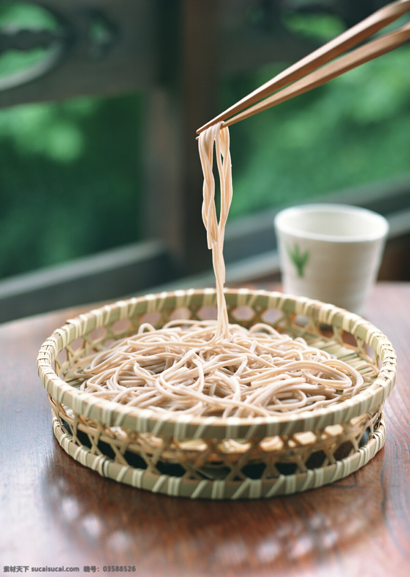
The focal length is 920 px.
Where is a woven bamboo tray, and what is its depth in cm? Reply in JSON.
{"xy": [219, 439], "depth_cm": 48.1}
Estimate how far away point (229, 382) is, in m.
0.534
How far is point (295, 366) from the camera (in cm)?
54.8
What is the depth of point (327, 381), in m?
0.539
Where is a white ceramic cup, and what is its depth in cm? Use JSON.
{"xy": [331, 251], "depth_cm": 71.2}
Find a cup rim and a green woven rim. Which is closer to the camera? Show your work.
Cup rim: pixel (331, 209), depth ≈ 78.3 cm
Green woven rim: pixel (216, 424), depth ≈ 47.9 cm
Compare the depths: 47.9 < 78.3
Answer: green woven rim
